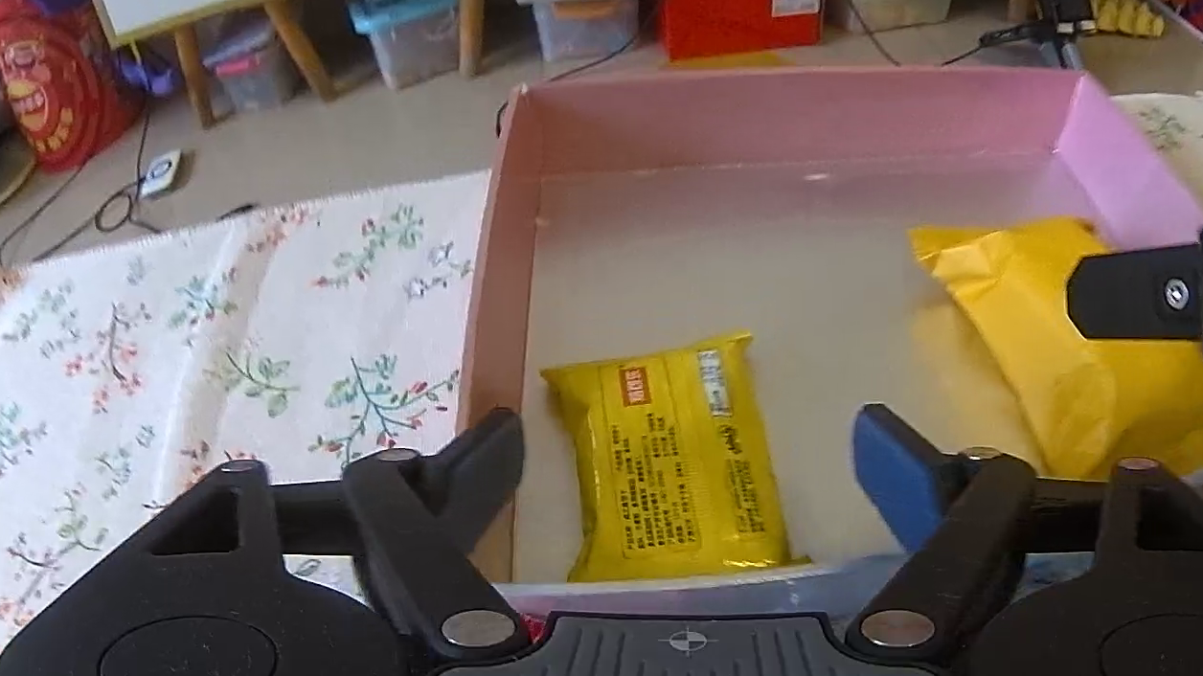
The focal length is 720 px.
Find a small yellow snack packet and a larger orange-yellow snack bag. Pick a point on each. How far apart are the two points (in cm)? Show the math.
Small yellow snack packet: pixel (675, 454), depth ≈ 17.6 cm
Larger orange-yellow snack bag: pixel (1025, 344), depth ≈ 19.9 cm
Offset across the image ≈ 10.7 cm
Depth offset = 19.9 - 17.6 = 2.3 cm
Distance = √(offset across the image² + depth offset²) = √(10.7² + 2.3²) = 10.9 cm
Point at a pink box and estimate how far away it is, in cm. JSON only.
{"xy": [785, 123], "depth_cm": 28.9}
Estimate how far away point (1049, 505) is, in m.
0.086
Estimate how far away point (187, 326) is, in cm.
24.2
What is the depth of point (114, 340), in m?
0.235
